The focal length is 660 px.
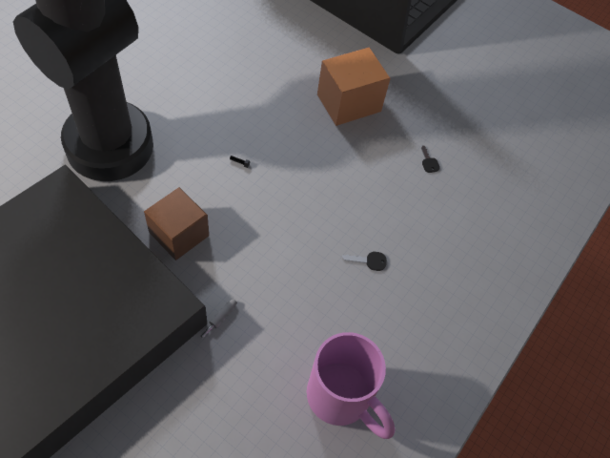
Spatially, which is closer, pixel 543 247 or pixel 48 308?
pixel 48 308

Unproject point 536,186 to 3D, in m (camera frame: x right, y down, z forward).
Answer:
(0.298, -0.055, 0.852)

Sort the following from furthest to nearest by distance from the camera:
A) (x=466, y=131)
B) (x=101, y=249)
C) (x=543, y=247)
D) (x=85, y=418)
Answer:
(x=466, y=131) > (x=543, y=247) > (x=101, y=249) > (x=85, y=418)

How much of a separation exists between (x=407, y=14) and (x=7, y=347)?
24.68 inches

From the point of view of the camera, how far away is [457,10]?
1011mm

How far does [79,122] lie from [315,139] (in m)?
0.291

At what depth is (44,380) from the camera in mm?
625

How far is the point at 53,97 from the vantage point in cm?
86.0

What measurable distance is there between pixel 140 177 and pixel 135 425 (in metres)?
0.299

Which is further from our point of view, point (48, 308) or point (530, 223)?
point (530, 223)

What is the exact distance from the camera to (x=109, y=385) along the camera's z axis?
62.8 centimetres

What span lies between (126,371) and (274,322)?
6.67 inches

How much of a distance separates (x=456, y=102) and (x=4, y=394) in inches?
26.00

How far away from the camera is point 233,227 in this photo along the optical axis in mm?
784

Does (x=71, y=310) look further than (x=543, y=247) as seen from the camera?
No

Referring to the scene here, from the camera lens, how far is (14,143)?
81.9 centimetres

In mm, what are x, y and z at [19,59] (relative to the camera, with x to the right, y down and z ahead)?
(-383, -227, 888)

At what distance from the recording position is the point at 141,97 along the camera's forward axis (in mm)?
872

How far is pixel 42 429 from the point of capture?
60.2 cm

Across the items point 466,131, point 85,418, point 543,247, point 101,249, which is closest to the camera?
point 85,418

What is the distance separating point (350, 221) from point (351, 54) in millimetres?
222

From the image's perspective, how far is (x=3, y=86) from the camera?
86.3 centimetres

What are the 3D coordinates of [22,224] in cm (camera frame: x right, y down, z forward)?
(-30.2, -0.5, 70.6)
